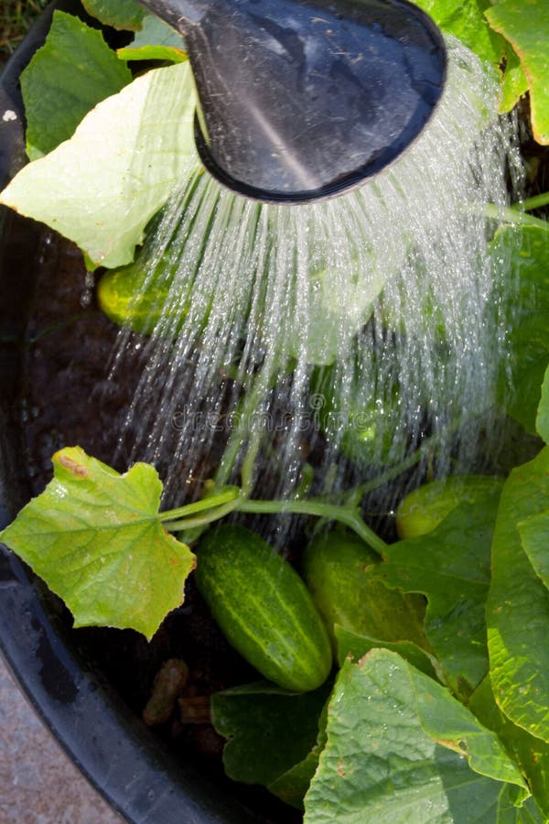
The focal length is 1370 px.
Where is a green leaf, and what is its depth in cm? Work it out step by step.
Position in the image: (452, 586)
Opposite edges: (450, 513), (457, 694)
Span in pixels = sqrt((457 - 450)**2 + (694 - 513)**2) = 181 px
Real span ~ 10.4 cm
Depth = focal length * real span / span in pixels = 1370 * 10.4 / 181 = 78.7 cm
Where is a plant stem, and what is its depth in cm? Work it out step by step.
Position in the image: (318, 512)
Opposite edges: (242, 501), (384, 541)
Span in pixels = sqrt((384 - 242)**2 + (541 - 501)**2) = 148 px
Real span ~ 9.0 cm
Depth = focal length * real span / span in pixels = 1370 * 9.0 / 148 = 83.3 cm
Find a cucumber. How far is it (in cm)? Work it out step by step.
Position in the image: (263, 607)
Opposite edges: (209, 532), (317, 686)
Span in pixels = sqrt((317 - 209)**2 + (686 - 532)**2) = 188 px
Real span ~ 11.2 cm
Depth = focal length * real span / span in pixels = 1370 * 11.2 / 188 = 81.6 cm
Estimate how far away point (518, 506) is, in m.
0.754
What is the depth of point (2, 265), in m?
0.826
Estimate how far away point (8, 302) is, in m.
0.838
